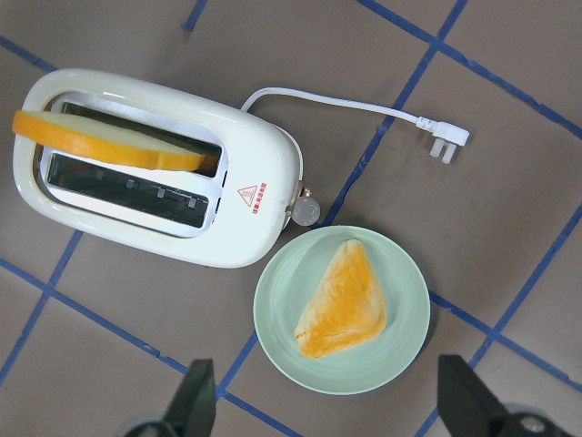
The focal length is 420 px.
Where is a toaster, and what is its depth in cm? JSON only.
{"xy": [219, 216], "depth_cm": 33.3}
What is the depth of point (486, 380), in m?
0.50
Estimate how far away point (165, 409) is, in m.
0.53
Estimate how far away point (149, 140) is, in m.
0.32
